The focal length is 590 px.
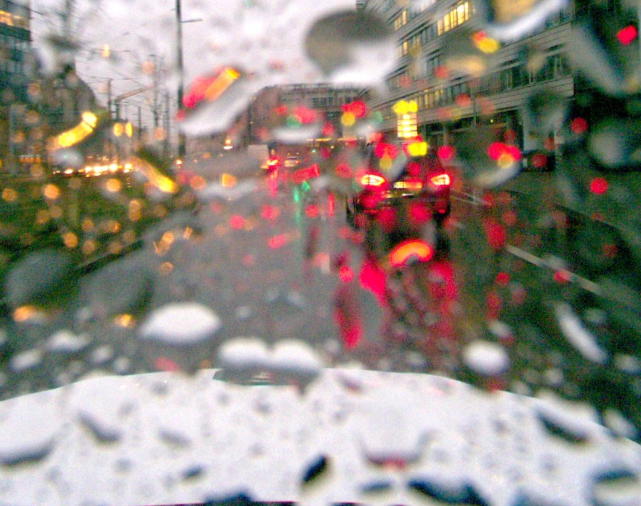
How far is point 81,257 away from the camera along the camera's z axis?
7.86 metres

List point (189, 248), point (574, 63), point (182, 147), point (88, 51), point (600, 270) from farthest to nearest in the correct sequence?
point (574, 63), point (182, 147), point (88, 51), point (189, 248), point (600, 270)

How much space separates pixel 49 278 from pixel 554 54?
123 ft

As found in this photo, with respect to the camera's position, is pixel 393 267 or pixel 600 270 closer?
pixel 600 270

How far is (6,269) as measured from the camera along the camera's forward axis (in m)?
6.96

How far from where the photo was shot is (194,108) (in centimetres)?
3190

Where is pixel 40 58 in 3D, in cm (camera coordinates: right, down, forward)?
(-496, -333, 938)

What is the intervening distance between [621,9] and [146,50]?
29.4 meters

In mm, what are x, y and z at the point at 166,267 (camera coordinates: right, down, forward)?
(-2100, 176, 7752)

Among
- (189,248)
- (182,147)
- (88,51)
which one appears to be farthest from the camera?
(182,147)

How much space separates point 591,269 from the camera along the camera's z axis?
26.9 ft

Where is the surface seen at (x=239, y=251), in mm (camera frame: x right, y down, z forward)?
(-1313, -47, 9148)

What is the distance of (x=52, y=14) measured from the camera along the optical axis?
9.04 metres

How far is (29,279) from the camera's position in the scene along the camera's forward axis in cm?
643

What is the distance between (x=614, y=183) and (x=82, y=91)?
22.0m

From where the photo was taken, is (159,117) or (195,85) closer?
(159,117)

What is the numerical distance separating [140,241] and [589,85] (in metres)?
32.5

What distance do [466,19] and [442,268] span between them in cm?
4755

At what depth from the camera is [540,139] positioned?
143 feet

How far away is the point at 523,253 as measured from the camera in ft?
30.6

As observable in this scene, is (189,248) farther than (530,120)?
No

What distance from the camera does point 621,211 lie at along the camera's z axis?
46.7 feet

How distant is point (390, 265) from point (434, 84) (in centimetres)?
4718
